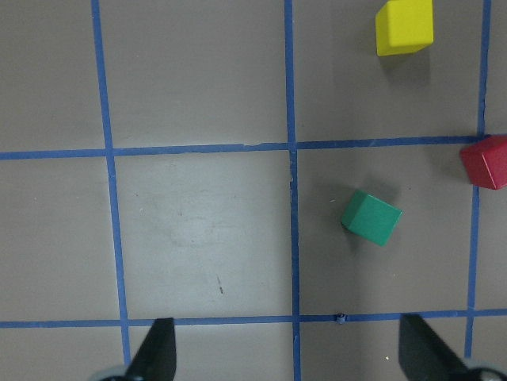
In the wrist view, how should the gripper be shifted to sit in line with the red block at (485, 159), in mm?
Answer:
right: 253 mm; up: 65 mm
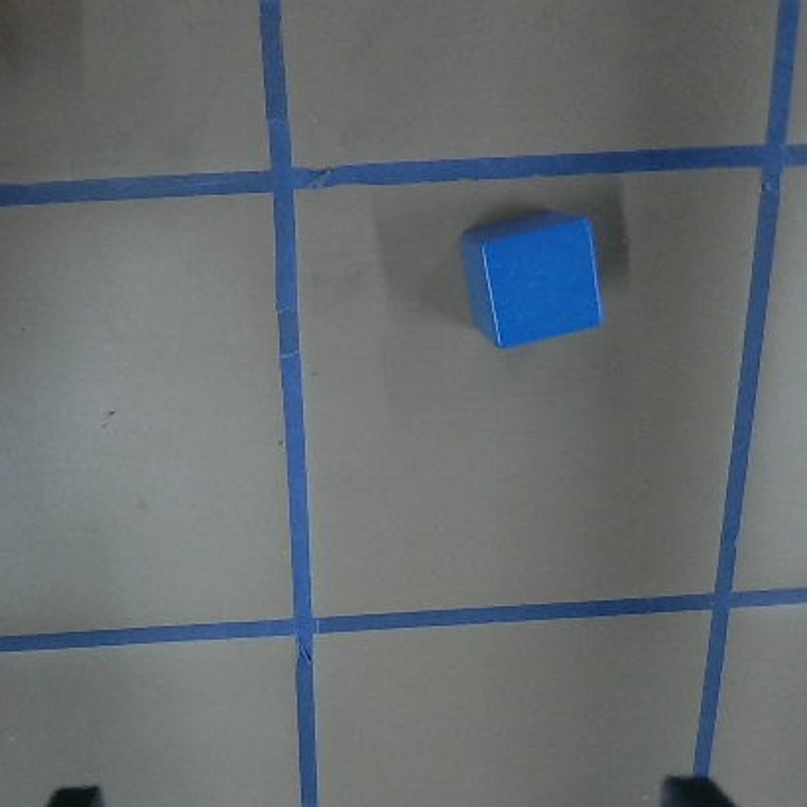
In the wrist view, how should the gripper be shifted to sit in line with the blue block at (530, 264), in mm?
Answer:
right: 85 mm; up: 121 mm
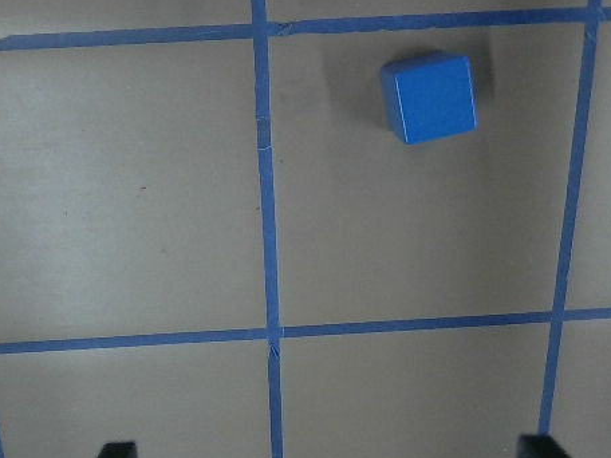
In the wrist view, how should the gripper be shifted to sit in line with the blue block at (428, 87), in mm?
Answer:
right: 85 mm; up: 121 mm
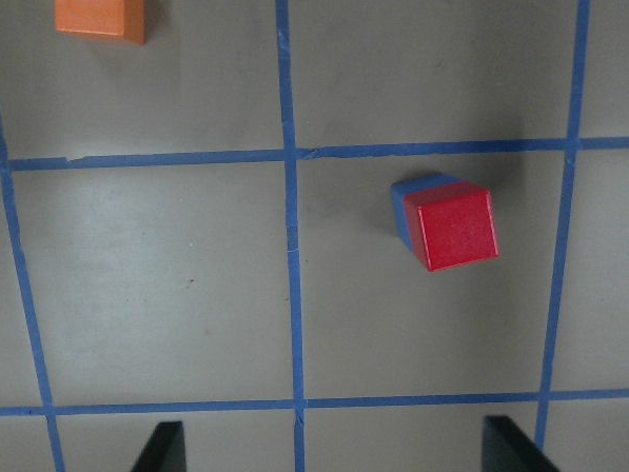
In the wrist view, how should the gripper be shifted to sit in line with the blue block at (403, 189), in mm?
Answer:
right: 75 mm; up: 83 mm
